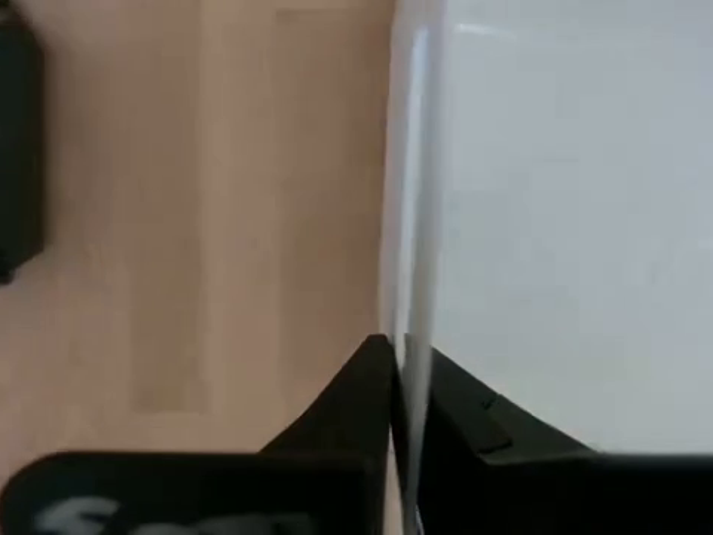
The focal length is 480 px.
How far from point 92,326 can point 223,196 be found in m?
0.115

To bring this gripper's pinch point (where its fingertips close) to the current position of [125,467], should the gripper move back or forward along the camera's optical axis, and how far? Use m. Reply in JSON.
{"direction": "back", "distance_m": 0.075}

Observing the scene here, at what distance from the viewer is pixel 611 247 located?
0.241m

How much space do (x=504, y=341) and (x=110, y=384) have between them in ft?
0.782

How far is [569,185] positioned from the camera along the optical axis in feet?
0.775

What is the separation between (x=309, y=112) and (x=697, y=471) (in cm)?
28.2

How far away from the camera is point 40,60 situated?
0.273m

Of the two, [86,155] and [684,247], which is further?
[86,155]

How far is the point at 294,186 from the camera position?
294 millimetres

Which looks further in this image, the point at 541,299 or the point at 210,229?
the point at 210,229

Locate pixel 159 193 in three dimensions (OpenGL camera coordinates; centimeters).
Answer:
(-11.9, 4.4, -28.8)

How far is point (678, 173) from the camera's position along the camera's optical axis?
0.240 meters

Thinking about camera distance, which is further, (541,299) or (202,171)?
(202,171)

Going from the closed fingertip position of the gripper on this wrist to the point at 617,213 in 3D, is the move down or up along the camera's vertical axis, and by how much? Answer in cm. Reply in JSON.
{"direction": "up", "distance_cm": 4.6}

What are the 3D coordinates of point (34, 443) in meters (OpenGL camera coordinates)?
(-0.205, -0.112, -0.297)

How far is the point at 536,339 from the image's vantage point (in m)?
0.243

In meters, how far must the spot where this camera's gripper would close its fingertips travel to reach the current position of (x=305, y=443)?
0.052

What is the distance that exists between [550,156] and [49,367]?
0.314m

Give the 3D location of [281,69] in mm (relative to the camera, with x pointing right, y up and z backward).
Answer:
(-45, 118, -286)

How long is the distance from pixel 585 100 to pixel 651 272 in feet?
0.301

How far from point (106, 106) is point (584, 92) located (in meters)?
0.262

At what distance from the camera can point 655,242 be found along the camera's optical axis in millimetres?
242

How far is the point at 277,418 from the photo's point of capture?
0.309m

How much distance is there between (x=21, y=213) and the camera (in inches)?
10.95

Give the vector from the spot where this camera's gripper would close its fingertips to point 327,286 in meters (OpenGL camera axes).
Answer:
(-0.026, 0.007, -0.193)
